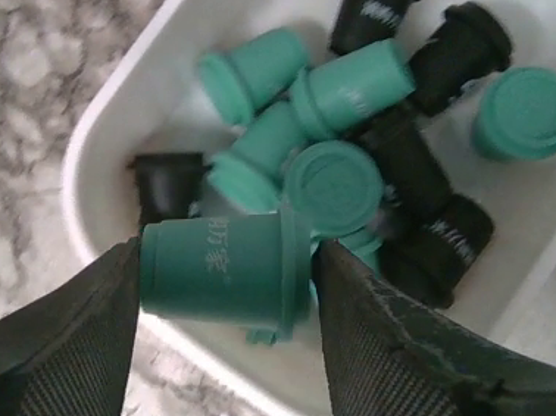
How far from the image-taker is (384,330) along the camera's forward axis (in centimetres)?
9.1

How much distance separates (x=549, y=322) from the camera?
0.846 ft

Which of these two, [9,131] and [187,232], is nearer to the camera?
[187,232]

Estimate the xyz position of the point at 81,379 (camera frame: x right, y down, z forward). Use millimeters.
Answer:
(-31, 27, 91)

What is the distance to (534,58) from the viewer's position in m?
0.266

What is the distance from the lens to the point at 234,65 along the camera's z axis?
24.0 centimetres

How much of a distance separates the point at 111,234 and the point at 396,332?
0.506ft

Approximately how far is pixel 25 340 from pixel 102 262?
4.2 centimetres

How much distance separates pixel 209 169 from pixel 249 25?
2.96 inches

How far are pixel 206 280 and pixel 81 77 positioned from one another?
0.589 ft

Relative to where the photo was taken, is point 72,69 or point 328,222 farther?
point 72,69

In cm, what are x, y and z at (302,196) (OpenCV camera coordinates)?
(0.9, -0.5, 22.2)

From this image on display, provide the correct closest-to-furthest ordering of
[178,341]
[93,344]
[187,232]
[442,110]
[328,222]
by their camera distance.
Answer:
[93,344] < [187,232] < [178,341] < [328,222] < [442,110]

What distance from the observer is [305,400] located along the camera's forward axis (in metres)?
0.201

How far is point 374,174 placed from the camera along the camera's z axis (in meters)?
0.222

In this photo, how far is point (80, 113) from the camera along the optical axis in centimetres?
27.2

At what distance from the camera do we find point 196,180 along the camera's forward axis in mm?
241

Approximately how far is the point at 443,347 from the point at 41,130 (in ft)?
0.787

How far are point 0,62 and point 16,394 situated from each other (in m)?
0.257

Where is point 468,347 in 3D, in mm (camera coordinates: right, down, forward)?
(27, 20, 84)

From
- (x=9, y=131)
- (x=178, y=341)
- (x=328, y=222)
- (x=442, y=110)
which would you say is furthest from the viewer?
(x=9, y=131)

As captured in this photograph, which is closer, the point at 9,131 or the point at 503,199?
the point at 503,199

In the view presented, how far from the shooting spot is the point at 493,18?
23.5 cm
